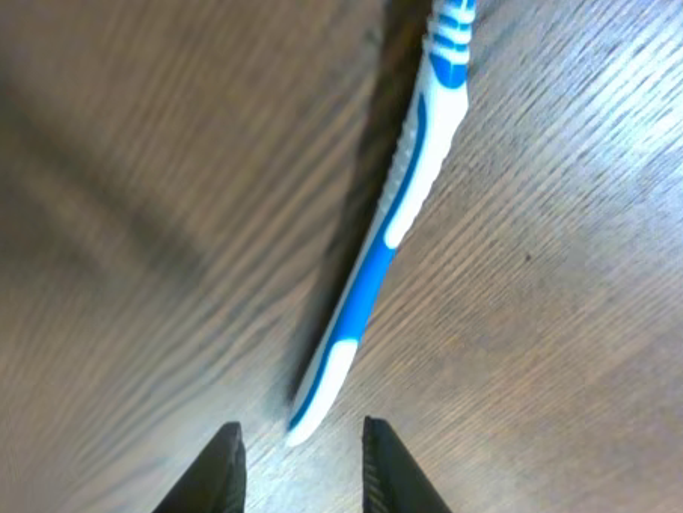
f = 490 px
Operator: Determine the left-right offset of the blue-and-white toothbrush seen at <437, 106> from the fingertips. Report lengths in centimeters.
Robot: right: 3.0 cm
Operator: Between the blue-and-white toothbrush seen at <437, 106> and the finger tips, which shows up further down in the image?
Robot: the finger tips
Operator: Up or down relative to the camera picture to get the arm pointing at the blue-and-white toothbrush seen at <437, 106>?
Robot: up
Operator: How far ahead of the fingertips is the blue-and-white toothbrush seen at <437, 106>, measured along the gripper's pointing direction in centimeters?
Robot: ~3.5 cm
